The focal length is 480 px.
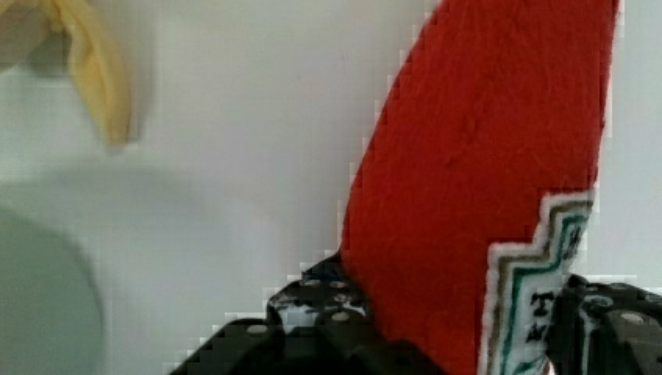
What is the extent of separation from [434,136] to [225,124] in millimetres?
85

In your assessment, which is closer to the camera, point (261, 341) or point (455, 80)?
point (261, 341)

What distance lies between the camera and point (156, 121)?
0.183m

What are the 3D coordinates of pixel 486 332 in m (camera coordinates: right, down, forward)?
(0.041, 0.040, 0.131)

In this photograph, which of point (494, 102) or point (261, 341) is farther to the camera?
point (494, 102)

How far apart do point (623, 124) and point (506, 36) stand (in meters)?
0.089

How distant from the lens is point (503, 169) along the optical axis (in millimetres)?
132

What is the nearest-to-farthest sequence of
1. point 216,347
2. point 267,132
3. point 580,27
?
point 216,347
point 580,27
point 267,132

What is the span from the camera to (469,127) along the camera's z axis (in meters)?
0.135

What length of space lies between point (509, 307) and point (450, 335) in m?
0.018

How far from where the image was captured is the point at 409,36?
18.7cm

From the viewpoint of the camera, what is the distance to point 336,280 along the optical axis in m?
0.134

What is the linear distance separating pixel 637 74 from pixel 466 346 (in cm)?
13.5

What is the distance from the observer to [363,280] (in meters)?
0.140

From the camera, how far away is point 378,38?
18.7 centimetres

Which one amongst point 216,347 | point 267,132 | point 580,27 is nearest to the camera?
point 216,347

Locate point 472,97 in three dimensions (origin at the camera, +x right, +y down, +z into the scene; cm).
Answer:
(3.8, -2.4, 13.5)

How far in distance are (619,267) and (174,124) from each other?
0.180m

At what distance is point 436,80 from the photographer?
0.460 ft

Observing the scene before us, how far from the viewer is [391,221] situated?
140 mm

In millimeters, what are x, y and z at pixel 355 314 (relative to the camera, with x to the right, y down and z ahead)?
(4, 30, 109)

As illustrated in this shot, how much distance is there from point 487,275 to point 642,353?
0.149ft

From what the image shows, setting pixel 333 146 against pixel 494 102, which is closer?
pixel 494 102
